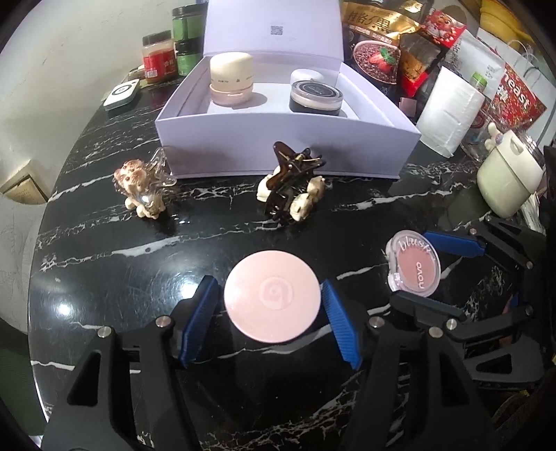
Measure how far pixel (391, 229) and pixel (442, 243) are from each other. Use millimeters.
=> Somewhere around 48 millimeters.
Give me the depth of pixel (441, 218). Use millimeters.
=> Estimated at 170 millimeters.
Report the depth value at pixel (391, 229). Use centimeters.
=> The camera is 15.8 centimeters from pixel (391, 229).
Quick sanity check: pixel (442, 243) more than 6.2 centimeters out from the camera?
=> Yes.
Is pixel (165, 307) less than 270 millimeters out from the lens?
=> Yes.
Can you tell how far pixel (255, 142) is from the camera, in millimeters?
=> Roughly 151 millimeters from the viewpoint.
